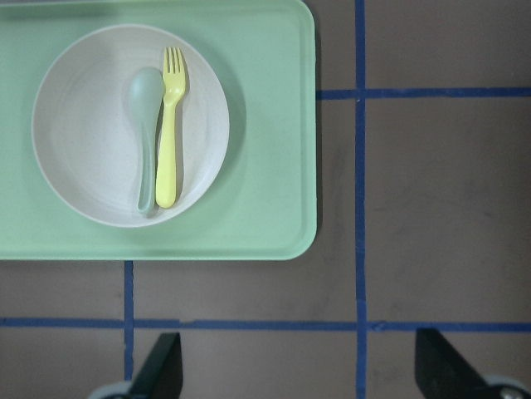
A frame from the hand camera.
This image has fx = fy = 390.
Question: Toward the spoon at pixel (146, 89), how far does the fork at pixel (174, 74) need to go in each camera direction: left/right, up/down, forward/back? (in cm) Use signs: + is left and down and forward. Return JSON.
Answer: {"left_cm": 3.2, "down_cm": 1.3, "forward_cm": 0.8}

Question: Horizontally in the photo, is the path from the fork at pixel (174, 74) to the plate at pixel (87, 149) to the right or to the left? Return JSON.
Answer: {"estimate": "left"}

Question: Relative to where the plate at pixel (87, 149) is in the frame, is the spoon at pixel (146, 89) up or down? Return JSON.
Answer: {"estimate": "up"}

